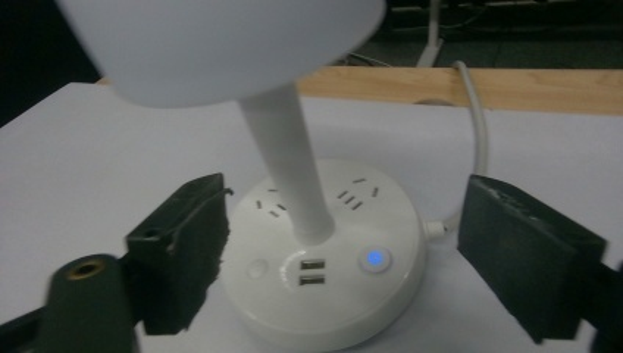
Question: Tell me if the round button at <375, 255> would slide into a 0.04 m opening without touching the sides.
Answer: Yes

